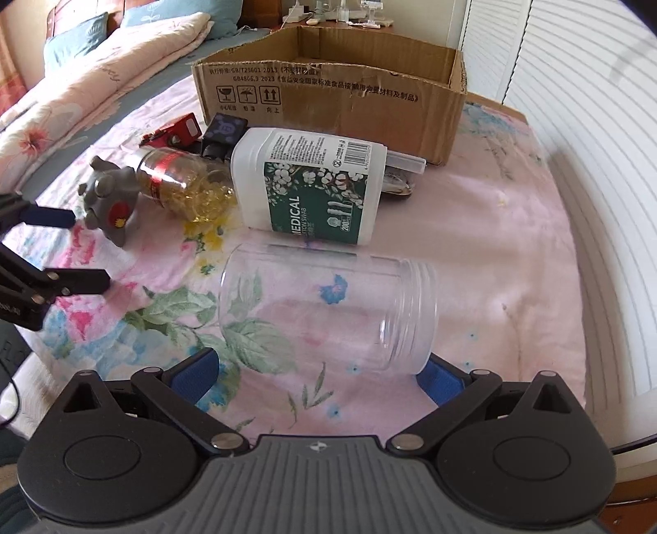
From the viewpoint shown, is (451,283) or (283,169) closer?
(283,169)

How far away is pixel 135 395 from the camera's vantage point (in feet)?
0.247

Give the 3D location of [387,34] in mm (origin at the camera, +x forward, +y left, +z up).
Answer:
(325, -100, 355)

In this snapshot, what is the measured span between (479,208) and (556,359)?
0.425ft

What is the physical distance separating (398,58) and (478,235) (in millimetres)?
333

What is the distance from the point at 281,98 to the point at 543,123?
528 mm

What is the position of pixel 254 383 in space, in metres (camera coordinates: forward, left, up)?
(0.146, 0.032, -0.051)

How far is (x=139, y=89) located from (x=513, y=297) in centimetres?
94.8

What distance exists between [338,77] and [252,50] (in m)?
0.181

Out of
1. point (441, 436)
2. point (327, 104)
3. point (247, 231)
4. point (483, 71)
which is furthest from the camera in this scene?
point (483, 71)

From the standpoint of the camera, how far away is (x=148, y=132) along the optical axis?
297mm

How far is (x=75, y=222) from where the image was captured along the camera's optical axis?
217 millimetres

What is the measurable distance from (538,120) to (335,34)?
0.433 m

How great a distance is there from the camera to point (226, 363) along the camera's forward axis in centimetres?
15.2

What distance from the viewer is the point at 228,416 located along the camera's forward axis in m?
0.135

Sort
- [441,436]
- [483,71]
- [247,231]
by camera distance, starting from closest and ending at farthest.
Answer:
[441,436], [247,231], [483,71]

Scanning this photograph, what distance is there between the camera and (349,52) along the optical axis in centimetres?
36.9

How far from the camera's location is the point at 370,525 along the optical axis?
35 millimetres

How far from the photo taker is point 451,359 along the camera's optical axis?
0.149 m

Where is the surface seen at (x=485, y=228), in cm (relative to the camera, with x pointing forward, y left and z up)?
(20.3, -12.5, 4.0)

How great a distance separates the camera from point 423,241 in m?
0.197

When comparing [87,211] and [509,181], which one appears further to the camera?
[509,181]

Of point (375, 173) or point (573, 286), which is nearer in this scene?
point (375, 173)
